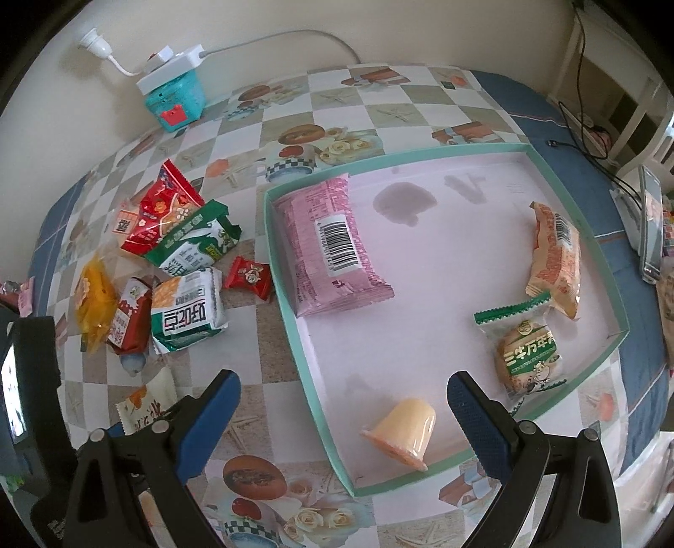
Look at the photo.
Question: camera distance: the spot at pixel <121, 353> less than the jelly cup @ <404, 430>? Return a boolean.
Answer: False

Question: Between the green-wrapped biscuit @ <527, 350> and the teal-rimmed tray @ <290, 320>, what's the distance? Roughly is fine.
Answer: It's about 7 in.

Question: Compute the norm of the vector from the orange packet @ <554, 261> to the spot at pixel <265, 364>. Roughly is fine.
Answer: Around 9 in, point to point.

Question: Could you estimate how far the teal-rimmed tray @ <290, 320> is from the camera? Roughly is fine.
Answer: Looks like 7 in.

Question: If I'm looking through this camera, how far away is the green-wrapped biscuit @ <527, 350>? Roughly is fine.
Answer: It's about 6 in away.

Question: Distance of the pink packet @ <332, 249> relative to the spot at pixel <306, 197>? Roughly is fine.
Answer: The distance is about 2 in.

Question: Estimate the camera's range to the orange packet @ <554, 261>. Roughly is fine.
Answer: That's 6 in.

Question: Please determine whether the pink packet @ <332, 249> is closer to the camera than the spot at pixel <265, 364>. Return a boolean.
Answer: True

